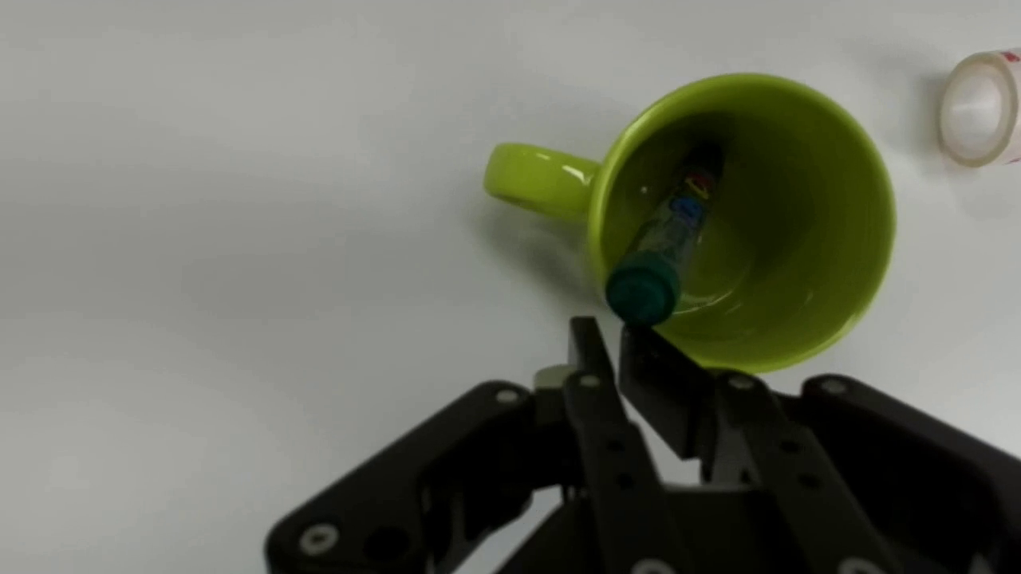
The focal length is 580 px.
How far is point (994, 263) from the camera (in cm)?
25.1
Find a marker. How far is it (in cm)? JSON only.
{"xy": [678, 219], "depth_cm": 18.1}
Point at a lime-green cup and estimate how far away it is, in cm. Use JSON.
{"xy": [830, 239], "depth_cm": 18.8}
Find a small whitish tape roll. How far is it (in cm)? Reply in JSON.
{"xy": [977, 112], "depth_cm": 22.6}
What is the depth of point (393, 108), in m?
0.257
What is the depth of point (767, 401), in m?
0.118
